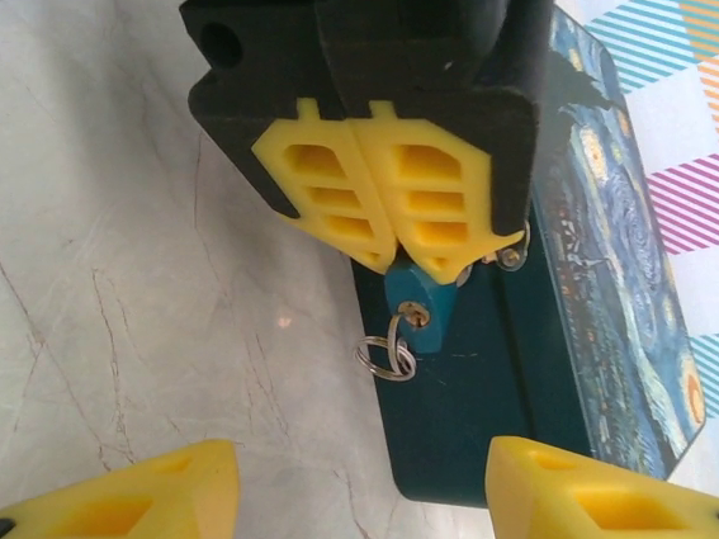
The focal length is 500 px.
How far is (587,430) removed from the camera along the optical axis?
5.03 inches

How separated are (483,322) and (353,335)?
5.1 cm

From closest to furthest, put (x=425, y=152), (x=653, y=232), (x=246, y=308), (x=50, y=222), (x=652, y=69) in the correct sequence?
(x=425, y=152), (x=50, y=222), (x=246, y=308), (x=653, y=232), (x=652, y=69)

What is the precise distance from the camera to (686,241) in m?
0.508

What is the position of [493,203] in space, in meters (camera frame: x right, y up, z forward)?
(0.021, 0.011, 0.080)

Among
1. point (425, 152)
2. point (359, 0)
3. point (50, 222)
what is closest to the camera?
point (359, 0)

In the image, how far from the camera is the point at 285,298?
161 millimetres

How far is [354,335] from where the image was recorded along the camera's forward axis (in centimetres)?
18.0

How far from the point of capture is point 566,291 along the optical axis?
13.5 centimetres

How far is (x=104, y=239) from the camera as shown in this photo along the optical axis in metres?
0.124

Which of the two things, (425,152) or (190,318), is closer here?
(425,152)

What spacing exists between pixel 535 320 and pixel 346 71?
100 millimetres

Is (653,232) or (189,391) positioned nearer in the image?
(189,391)

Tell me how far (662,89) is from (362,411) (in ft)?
1.645

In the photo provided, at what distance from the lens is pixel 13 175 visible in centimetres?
11.2

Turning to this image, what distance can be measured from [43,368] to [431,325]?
0.090m

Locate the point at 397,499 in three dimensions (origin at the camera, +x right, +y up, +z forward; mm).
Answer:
(14, -82, 176)

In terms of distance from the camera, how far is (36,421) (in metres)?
0.105

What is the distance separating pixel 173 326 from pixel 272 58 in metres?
0.088

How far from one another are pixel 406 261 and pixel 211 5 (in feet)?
0.225

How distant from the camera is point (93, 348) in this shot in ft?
0.382

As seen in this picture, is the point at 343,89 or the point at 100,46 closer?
the point at 343,89

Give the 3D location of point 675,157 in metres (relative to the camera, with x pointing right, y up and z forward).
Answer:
(0.318, 0.112, 0.503)
